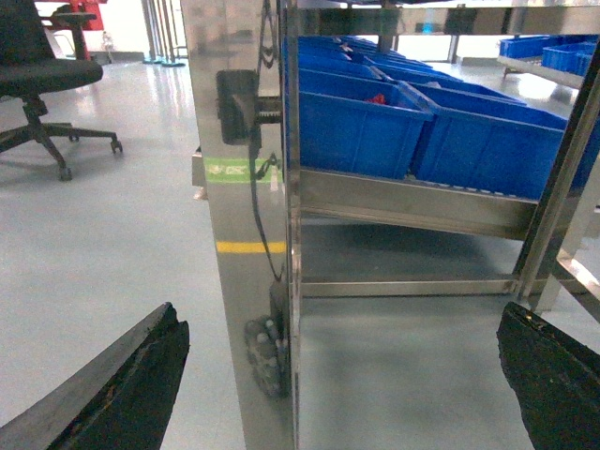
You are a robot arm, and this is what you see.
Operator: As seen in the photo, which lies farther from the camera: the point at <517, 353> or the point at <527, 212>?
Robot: the point at <527, 212>
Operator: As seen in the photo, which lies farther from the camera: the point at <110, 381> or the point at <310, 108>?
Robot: the point at <310, 108>
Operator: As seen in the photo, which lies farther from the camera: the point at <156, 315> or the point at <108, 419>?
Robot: the point at <156, 315>
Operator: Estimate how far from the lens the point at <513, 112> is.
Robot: 1129 mm
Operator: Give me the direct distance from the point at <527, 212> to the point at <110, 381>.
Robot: 992 mm
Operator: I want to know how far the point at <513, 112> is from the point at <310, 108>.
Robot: 711 mm
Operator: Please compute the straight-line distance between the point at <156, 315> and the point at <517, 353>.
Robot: 90 mm
